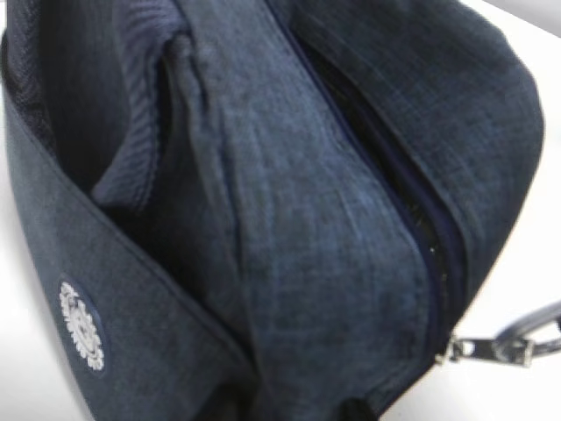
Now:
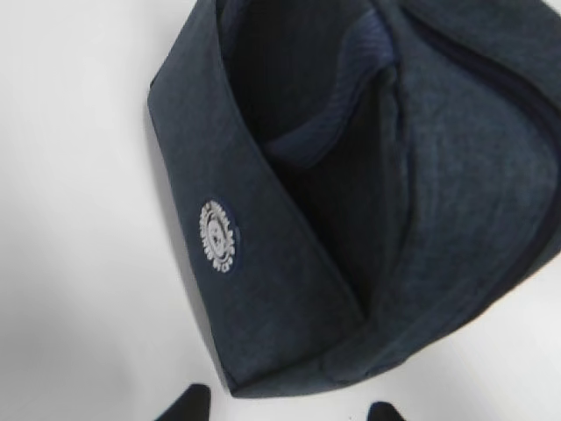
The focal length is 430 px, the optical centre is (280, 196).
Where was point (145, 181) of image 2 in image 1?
[24, 291]
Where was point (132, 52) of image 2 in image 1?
out of view
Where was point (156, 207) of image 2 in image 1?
[44, 317]
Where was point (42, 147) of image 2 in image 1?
out of view
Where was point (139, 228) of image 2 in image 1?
[27, 350]
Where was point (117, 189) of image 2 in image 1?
out of view
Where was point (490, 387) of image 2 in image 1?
[471, 392]
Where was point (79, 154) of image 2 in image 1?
out of view
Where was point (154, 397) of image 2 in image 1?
out of view
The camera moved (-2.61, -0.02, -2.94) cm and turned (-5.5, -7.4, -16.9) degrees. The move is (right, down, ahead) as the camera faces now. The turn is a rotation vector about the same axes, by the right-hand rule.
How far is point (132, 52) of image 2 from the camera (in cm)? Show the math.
Same point in image 1: out of view, so can't triangulate
Depth by eye ≈ 36.2 cm
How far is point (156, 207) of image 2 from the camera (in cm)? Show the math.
Same point in image 1: (44, 317)
Lens distortion: small
With the camera's turn undone = (44, 317) rotated by (5.5, 7.4, 16.9) degrees = (97, 208)
Parallax in x = 97 - 156 = -59 px
Pixels from centre = 97 - 280 = -183 px
Depth = (focal length * move right - pixels from centre * move ahead) / parallax = (430 * (-2.61) - (-183) * (-2.94)) / (-59) = (-1122.3 - 538.02) / (-59) = -1660.32 / (-59) = 28.1 cm
